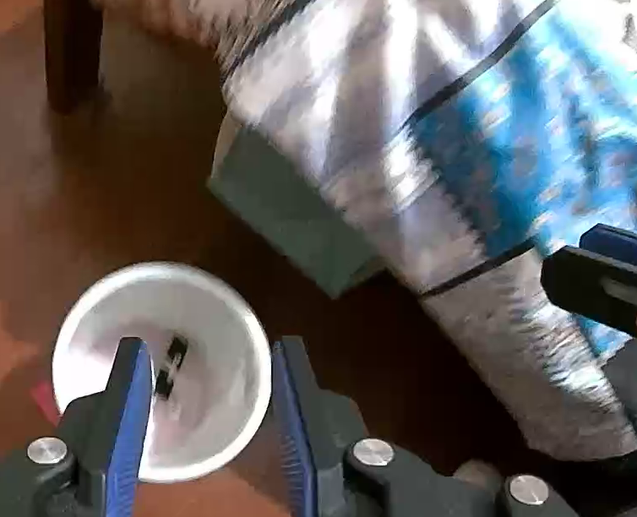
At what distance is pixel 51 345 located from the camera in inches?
21.29

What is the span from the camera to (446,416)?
0.726m

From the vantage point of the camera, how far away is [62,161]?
614 millimetres

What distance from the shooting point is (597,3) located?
1.291 ft

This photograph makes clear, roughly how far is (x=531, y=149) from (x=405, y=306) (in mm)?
457

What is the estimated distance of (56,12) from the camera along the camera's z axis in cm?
44.6

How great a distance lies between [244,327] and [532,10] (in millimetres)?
346

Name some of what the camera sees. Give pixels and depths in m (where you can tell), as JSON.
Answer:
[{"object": "white bin", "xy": [206, 439]}, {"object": "patterned blue-and-white bedspread", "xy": [468, 59], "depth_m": 0.314}]

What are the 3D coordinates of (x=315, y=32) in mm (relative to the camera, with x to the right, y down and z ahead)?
(2, -132, 287)

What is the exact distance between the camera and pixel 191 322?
0.507 m

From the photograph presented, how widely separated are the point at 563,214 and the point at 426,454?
46.7 centimetres

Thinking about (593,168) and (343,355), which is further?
(343,355)

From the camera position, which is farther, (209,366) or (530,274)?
(209,366)

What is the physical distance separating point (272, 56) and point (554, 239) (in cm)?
22.6

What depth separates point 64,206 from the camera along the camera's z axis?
0.599 metres

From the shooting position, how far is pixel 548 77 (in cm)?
31.3

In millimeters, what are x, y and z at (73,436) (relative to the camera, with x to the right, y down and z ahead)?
(-41, 32, 80)
